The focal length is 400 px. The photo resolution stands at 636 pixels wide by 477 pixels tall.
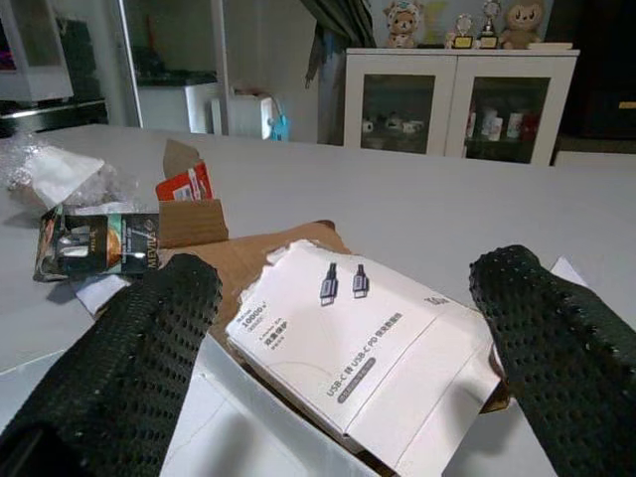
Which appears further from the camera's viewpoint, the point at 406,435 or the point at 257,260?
the point at 257,260

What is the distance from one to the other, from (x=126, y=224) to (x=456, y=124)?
4.059 feet

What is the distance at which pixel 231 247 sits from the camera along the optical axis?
262 mm

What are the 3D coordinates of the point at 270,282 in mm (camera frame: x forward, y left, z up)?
(209, 23, -25)

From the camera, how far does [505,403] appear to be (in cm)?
14.7

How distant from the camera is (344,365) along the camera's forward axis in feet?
0.520

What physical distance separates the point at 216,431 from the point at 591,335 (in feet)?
0.459

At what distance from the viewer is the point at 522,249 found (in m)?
0.093

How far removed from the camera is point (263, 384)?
0.176m

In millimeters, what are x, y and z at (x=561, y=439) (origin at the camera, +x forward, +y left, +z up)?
(69, -43, -36)

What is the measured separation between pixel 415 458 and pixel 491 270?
71 millimetres

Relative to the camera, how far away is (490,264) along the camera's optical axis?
96mm

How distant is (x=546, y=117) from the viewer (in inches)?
48.61

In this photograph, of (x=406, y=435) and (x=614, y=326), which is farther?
(x=406, y=435)

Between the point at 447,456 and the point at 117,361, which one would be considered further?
the point at 447,456

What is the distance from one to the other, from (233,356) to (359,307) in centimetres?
6.3

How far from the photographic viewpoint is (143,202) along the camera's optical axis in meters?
0.382
